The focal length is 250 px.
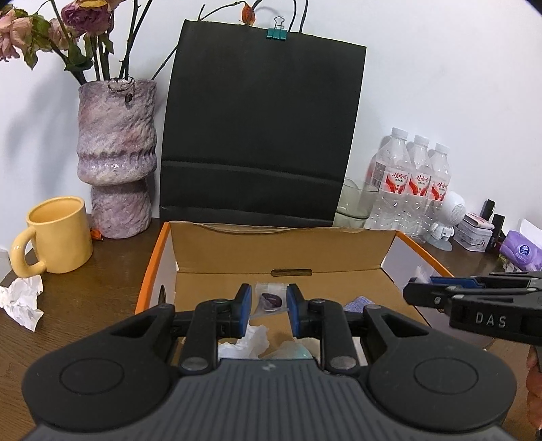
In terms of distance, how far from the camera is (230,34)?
254 millimetres

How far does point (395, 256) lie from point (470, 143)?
419 millimetres

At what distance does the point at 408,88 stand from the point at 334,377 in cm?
53.5

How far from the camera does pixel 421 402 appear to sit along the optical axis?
3.9cm

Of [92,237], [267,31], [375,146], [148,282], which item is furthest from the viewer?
[375,146]

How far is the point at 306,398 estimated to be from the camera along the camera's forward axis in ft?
0.152

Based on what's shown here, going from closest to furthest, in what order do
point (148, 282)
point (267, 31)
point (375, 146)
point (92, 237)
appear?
1. point (148, 282)
2. point (267, 31)
3. point (92, 237)
4. point (375, 146)

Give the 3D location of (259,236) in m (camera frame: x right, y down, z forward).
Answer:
(-0.012, 0.011, 0.308)

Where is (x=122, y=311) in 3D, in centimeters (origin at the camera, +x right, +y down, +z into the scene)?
(-15.9, 9.0, 22.8)

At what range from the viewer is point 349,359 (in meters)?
0.061

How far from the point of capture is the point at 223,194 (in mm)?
340

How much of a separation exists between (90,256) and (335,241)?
34.9 cm

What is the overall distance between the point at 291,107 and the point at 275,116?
23mm

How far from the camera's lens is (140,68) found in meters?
0.330

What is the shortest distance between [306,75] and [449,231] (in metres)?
0.485

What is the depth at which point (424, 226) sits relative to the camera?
49.9 cm

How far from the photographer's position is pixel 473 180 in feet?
1.676

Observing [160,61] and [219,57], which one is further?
[160,61]

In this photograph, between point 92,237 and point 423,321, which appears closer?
point 423,321

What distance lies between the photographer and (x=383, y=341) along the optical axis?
0.067 m

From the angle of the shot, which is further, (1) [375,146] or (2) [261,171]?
(1) [375,146]

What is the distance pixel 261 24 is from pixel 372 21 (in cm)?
21.6

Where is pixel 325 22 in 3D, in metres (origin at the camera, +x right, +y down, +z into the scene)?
(0.097, -0.362, 0.332)
